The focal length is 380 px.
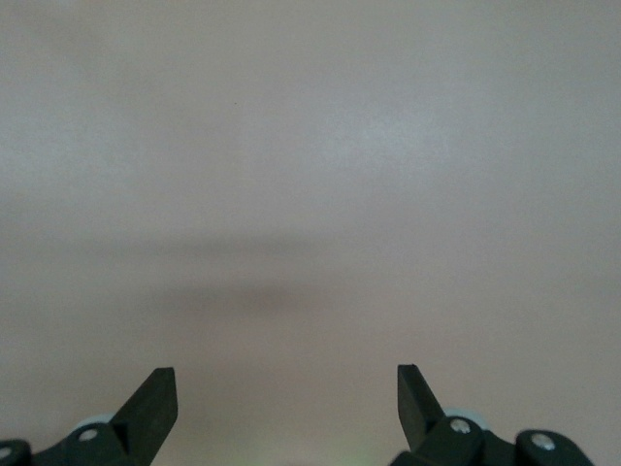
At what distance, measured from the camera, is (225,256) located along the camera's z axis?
0.639 m

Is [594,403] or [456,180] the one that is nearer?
[456,180]

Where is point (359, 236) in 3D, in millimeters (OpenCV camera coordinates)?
(77, 3, 623)

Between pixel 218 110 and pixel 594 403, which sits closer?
pixel 218 110

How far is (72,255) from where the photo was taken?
63.4cm

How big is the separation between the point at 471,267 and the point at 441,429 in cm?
56.4

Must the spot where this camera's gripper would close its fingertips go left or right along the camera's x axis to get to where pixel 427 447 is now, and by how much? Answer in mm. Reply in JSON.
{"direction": "right", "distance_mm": 42}

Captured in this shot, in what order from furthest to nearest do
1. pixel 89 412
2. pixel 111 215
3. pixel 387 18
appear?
pixel 89 412
pixel 111 215
pixel 387 18

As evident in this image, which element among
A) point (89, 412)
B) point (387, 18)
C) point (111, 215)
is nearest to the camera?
point (387, 18)

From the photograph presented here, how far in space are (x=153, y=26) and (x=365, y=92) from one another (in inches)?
13.71

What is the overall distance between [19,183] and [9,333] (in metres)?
0.266

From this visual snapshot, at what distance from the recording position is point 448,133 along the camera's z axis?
0.595 metres

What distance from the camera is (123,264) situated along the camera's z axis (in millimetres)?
638

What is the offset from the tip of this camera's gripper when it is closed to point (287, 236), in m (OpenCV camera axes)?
(-0.031, -0.057, 0.466)

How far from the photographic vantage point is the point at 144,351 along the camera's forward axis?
25.86 inches

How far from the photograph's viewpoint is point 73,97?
0.599m

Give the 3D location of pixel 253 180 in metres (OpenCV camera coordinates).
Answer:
(-0.097, -0.090, 0.619)

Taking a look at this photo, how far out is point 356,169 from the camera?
2.002 feet

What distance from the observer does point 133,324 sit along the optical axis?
25.63 inches

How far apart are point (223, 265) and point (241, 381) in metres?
0.209

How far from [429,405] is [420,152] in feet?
1.756

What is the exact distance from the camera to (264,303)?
2.126 ft

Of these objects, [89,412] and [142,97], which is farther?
[89,412]

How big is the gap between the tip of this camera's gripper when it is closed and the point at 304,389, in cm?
54.4

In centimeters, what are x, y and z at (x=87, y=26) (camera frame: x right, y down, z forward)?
(-35.5, -32.8, 58.6)

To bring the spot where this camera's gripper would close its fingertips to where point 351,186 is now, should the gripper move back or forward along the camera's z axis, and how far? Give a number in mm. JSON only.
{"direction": "forward", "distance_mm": 451}

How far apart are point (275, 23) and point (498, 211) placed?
464 millimetres
